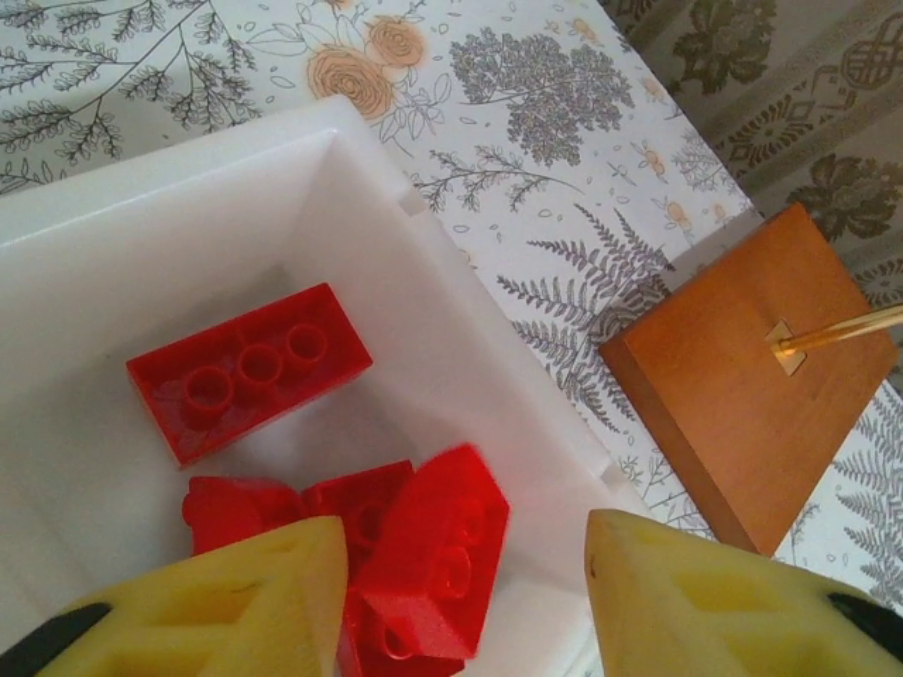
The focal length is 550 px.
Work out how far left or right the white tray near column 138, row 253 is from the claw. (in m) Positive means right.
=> -0.075
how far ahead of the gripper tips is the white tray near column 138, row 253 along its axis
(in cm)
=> 5.2
